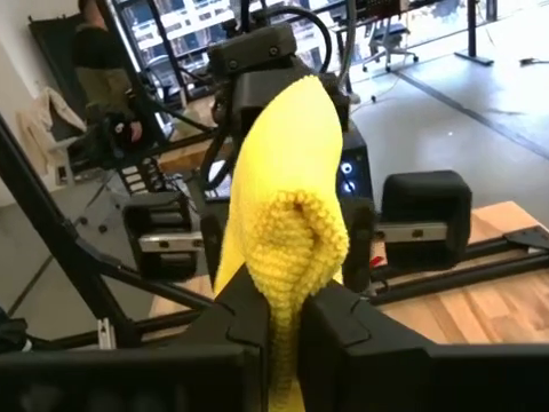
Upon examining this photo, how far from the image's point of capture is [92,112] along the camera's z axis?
1.658m

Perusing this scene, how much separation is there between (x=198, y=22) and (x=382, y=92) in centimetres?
222.7

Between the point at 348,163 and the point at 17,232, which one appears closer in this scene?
the point at 348,163

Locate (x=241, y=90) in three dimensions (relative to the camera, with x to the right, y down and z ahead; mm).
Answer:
(-20, -70, 226)

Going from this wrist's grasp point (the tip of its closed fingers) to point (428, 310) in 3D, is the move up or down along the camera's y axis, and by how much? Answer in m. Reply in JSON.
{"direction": "down", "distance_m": 0.147}

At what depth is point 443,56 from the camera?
14.980 feet

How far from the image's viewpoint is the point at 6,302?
2.519 metres

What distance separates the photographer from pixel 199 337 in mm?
60

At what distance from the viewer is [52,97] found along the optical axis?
287.8 centimetres

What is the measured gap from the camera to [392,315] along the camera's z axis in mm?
610

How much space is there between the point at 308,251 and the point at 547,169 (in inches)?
106.11

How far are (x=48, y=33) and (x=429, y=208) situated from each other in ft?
15.629

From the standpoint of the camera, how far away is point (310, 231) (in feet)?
0.270

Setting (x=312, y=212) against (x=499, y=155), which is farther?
(x=499, y=155)

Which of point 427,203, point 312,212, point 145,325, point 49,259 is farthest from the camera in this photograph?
point 49,259

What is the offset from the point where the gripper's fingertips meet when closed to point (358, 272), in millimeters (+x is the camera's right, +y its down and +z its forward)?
(40, 17, 85)

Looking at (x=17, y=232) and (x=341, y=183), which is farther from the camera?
(x=17, y=232)

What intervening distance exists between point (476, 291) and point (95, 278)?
607 millimetres

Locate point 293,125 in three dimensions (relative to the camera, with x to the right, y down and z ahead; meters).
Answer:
(0.005, -0.022, 0.103)

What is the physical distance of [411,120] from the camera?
3348mm

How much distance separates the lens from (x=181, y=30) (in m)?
4.236

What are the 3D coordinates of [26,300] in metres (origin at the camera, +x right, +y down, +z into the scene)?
(-1.749, 0.668, 2.499)

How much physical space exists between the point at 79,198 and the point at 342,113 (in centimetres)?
418.2

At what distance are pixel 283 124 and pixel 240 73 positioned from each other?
0.480 feet

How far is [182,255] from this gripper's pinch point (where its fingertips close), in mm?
125

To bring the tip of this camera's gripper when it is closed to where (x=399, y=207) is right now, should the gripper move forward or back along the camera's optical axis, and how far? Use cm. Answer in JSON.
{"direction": "forward", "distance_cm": 9.3}

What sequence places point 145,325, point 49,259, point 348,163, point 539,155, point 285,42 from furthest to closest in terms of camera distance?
point 49,259, point 539,155, point 348,163, point 145,325, point 285,42
